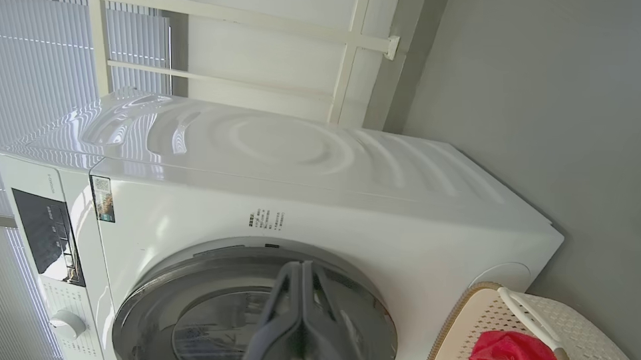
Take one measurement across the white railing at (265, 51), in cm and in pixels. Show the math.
Real size ≈ 93.2 cm
Edge pixels: (93, 51), (395, 51)
Apparent size = 395 − 93 = 302 px
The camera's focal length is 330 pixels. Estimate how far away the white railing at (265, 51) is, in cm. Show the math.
Depth = focal length × real size / apparent size = 330 × 93.2 / 302 = 101.8 cm
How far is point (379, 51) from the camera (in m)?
1.05
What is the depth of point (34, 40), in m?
1.06
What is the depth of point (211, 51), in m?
1.07
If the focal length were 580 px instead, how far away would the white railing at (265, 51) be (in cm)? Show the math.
Depth = focal length × real size / apparent size = 580 × 93.2 / 302 = 179.0 cm
